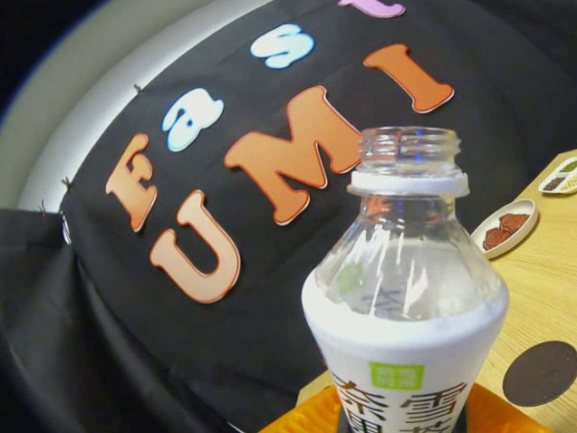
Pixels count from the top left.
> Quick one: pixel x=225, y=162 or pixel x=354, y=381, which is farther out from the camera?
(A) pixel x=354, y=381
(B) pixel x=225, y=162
(B) pixel x=225, y=162
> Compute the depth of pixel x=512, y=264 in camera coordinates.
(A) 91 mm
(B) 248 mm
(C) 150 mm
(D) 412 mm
(D) 412 mm
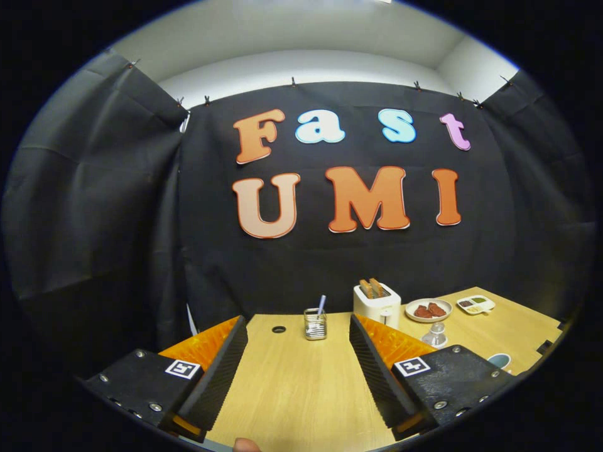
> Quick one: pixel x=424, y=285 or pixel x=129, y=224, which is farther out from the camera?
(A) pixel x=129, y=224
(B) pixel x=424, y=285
(B) pixel x=424, y=285
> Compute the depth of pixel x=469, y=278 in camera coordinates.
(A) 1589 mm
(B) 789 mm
(B) 789 mm
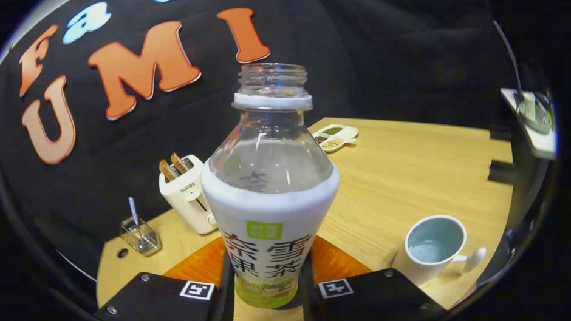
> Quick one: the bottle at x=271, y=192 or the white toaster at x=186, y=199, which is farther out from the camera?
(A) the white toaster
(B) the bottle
(A) the white toaster
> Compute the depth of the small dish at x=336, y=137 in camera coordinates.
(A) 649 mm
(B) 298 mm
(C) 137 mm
(A) 649 mm
